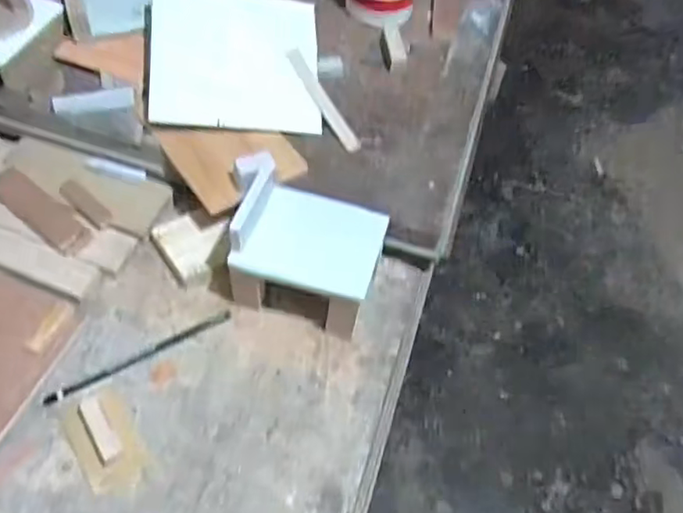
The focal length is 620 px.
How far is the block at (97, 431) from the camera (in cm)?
47.5
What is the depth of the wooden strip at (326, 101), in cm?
62.9
